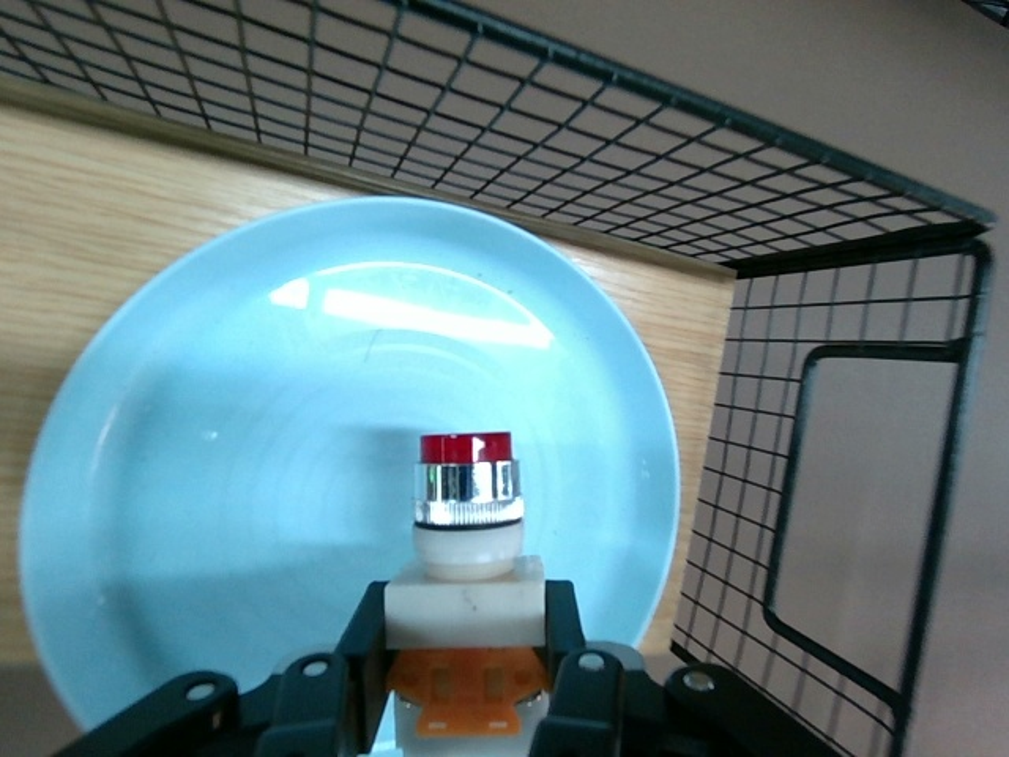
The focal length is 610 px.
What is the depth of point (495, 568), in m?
0.147
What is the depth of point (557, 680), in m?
0.112
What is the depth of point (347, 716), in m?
0.113
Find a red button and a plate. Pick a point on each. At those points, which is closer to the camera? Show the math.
Red button: at (492, 445), depth ≈ 14.8 cm
Plate: at (218, 492), depth ≈ 19.8 cm
Compare the depths: 14.8 < 19.8
Closer: red button
